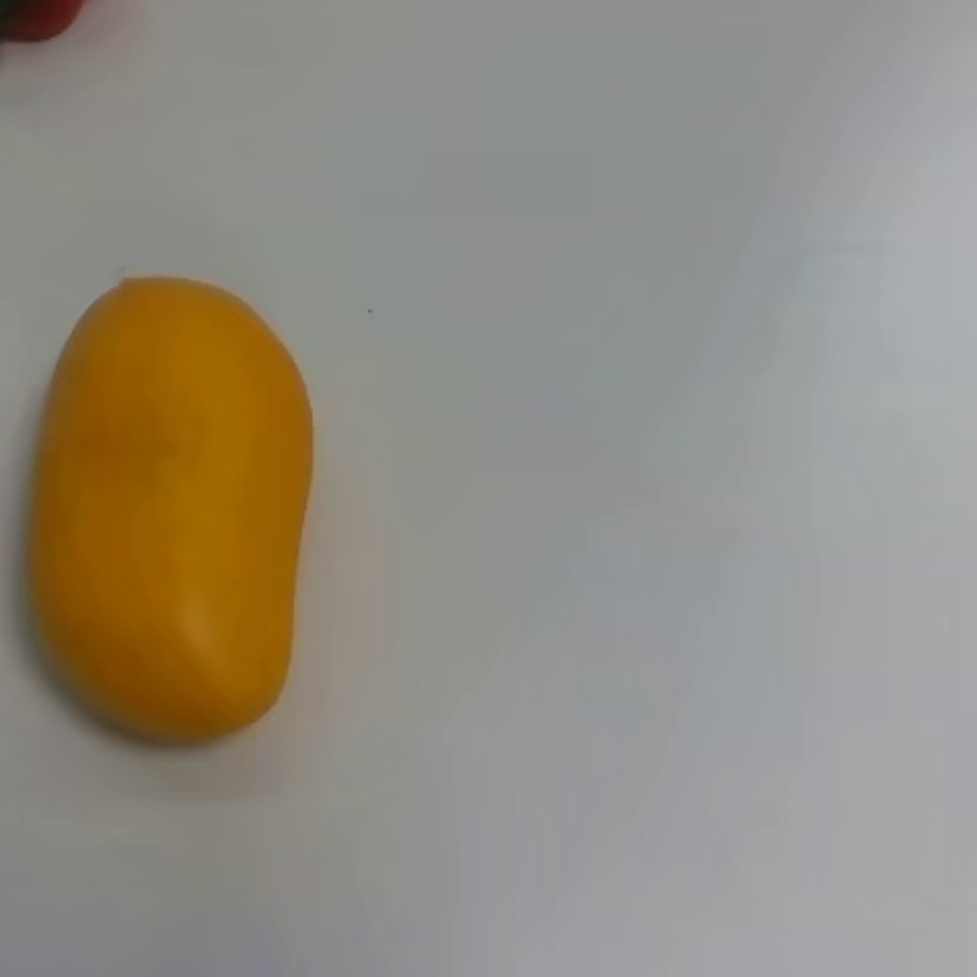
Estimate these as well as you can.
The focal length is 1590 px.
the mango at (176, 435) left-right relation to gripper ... Left
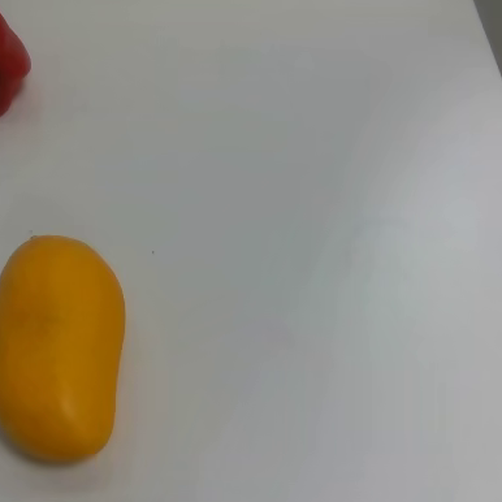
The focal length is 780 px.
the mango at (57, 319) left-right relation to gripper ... Left
